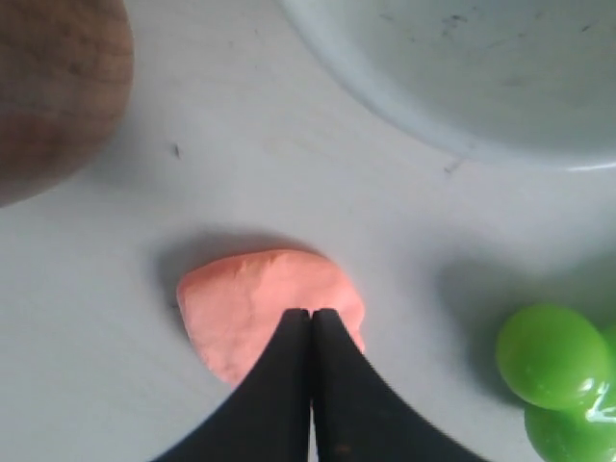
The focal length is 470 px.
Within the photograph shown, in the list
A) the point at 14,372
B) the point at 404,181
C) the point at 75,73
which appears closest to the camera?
the point at 75,73

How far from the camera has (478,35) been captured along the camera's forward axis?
127 mm

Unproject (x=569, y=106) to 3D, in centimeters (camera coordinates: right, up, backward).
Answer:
(5.7, 2.3, -10.3)

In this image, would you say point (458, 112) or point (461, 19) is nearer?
point (458, 112)

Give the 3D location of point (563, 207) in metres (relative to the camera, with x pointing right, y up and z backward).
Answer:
(0.081, 0.002, -0.151)

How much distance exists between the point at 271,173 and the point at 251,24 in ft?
0.143

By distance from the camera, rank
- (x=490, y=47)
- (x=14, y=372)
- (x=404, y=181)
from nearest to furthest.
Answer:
1. (x=490, y=47)
2. (x=404, y=181)
3. (x=14, y=372)

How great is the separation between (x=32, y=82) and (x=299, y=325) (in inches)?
2.76

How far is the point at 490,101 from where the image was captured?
0.107 metres

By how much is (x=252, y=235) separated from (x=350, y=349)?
0.069m

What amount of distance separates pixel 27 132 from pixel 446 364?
14.5 cm

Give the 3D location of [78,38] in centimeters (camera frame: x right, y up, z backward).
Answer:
(-4.6, 3.6, -9.8)

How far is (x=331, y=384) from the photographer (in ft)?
0.270

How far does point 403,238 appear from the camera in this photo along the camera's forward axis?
0.155m

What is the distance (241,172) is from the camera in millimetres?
149

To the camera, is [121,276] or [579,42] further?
[121,276]

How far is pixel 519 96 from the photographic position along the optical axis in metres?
0.109

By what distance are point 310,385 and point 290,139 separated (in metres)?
0.075

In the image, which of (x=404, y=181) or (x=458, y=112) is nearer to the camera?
(x=458, y=112)

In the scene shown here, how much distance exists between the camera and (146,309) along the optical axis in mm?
163

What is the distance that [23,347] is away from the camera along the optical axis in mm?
168

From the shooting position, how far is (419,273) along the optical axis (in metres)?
0.158

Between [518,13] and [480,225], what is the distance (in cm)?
6.3
